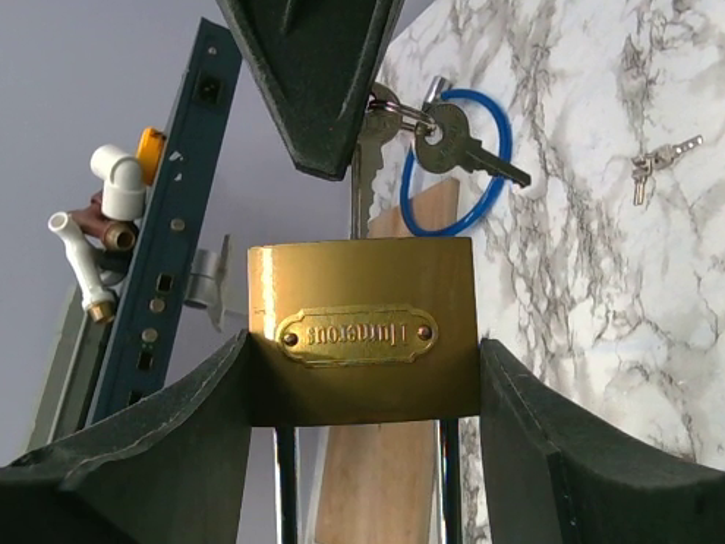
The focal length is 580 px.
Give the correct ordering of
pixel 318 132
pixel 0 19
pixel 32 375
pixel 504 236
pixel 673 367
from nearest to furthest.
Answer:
pixel 318 132
pixel 673 367
pixel 504 236
pixel 32 375
pixel 0 19

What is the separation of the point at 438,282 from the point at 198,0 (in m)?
0.892

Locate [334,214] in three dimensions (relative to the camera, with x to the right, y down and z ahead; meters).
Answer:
(-0.044, -0.093, 0.936)

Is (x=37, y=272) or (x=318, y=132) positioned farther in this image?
(x=37, y=272)

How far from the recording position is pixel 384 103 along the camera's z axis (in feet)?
0.493

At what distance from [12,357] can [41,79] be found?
348 millimetres

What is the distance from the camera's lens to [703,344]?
379 mm

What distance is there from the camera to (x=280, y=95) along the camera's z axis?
0.465 feet

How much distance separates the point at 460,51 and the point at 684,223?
0.463 meters

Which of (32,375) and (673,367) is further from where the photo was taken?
(32,375)

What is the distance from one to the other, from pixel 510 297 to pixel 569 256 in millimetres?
77

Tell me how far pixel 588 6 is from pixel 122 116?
593 millimetres

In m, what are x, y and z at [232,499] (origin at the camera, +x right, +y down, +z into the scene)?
(-0.026, 0.046, 0.115)

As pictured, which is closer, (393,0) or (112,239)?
(393,0)

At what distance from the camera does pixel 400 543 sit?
579 mm

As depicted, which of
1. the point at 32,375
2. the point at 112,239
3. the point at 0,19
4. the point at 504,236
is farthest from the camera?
the point at 0,19

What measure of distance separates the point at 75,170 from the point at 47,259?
4.75 inches

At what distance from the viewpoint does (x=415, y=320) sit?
0.138 meters

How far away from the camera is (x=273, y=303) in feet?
0.466

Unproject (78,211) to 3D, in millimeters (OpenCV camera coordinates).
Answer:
(-274, -59, 570)

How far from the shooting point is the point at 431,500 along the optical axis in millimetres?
573

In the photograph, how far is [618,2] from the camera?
1.784 ft

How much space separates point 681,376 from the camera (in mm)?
386
